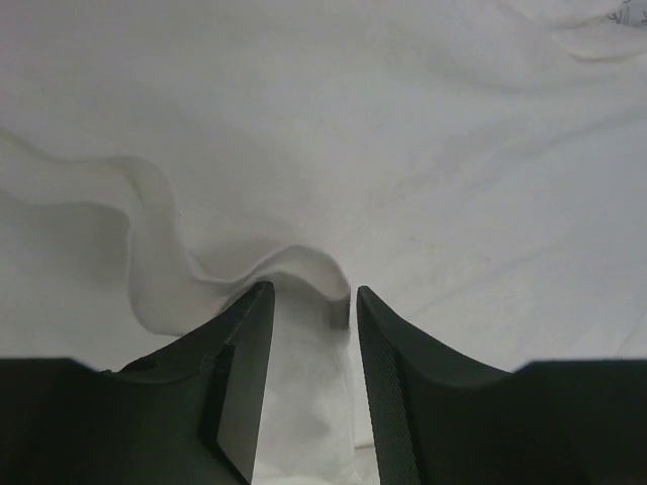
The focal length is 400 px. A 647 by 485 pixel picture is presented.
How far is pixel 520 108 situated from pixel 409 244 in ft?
0.250

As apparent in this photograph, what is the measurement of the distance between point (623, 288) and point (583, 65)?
15.5cm

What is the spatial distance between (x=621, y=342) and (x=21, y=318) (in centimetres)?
35.7

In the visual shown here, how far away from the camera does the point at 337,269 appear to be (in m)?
0.181

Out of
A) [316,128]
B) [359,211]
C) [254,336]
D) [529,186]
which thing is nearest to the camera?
[254,336]

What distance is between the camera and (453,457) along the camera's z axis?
0.174 feet

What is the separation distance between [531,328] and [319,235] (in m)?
0.159

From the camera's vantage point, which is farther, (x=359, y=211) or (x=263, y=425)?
(x=263, y=425)

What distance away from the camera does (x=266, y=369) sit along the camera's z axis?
0.131 metres

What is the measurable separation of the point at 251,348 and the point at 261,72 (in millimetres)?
93

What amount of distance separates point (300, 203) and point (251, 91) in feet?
0.154

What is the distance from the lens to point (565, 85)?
0.174m

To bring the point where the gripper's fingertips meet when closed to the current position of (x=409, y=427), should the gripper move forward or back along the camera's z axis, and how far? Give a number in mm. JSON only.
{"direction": "back", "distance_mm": 86}

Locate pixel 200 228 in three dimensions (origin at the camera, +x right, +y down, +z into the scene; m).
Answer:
(-0.045, -0.007, 0.154)

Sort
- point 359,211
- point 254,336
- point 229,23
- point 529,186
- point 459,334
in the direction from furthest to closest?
point 459,334 → point 529,186 → point 359,211 → point 229,23 → point 254,336

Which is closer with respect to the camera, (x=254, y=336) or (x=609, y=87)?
(x=254, y=336)

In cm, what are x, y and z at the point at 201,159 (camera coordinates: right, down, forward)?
(-4.2, -3.2, 14.4)

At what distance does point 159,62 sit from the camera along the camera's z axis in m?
0.127

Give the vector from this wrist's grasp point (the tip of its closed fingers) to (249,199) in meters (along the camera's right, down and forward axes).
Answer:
(-0.025, -0.036, 0.007)

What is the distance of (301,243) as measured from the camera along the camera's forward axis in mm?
171

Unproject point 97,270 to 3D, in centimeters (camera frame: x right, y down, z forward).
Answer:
(-8.4, 0.9, 15.1)

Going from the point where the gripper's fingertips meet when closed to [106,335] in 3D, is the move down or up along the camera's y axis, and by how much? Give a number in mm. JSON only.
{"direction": "down", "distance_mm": 19}

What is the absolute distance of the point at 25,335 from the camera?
154mm

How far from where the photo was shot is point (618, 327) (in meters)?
0.270

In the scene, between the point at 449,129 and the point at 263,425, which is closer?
the point at 449,129

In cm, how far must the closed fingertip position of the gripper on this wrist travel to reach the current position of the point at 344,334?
5.5

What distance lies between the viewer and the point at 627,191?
0.214 m
